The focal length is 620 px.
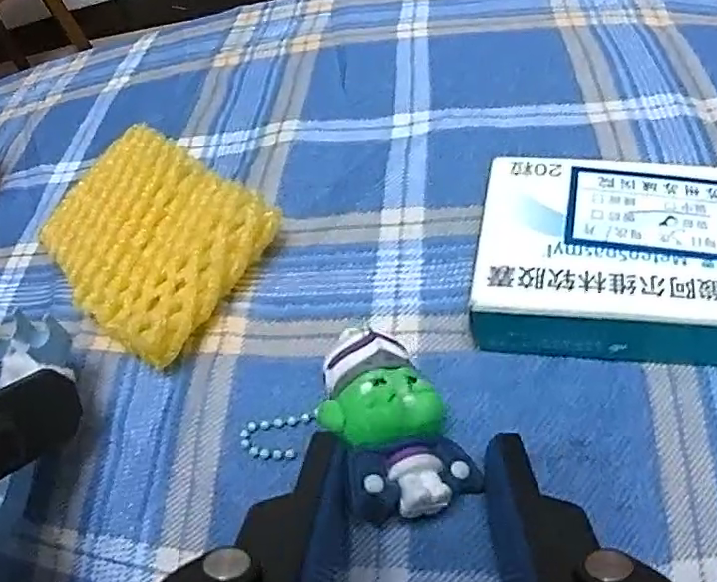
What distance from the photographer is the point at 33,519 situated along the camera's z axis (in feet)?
0.46

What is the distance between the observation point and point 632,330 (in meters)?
0.12

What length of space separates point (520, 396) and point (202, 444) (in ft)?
0.25

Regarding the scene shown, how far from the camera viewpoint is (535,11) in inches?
9.32

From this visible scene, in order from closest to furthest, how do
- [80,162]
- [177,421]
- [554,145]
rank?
[177,421]
[554,145]
[80,162]

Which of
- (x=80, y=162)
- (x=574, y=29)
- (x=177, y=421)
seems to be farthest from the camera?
(x=80, y=162)

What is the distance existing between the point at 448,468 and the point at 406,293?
5.3cm

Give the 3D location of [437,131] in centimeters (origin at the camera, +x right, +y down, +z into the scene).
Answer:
(2.6, -5.3, 19.8)

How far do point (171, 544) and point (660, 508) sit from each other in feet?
0.36

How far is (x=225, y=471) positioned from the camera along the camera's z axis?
140 mm

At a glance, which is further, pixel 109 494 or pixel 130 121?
pixel 130 121

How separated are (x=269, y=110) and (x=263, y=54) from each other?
0.05 meters

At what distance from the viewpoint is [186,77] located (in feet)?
0.87

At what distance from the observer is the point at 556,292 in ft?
0.42

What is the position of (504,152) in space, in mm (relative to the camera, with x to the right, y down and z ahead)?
(45, -43, 185)

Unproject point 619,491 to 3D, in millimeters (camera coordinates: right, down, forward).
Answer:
(54, 43, 115)

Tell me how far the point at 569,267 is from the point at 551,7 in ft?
0.54

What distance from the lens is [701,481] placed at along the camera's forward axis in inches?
4.38

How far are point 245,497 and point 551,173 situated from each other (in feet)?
0.36

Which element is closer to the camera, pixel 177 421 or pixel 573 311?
pixel 573 311

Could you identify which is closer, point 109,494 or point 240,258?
point 109,494

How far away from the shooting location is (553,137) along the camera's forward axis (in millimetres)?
184

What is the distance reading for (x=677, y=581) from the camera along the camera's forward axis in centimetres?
10.0
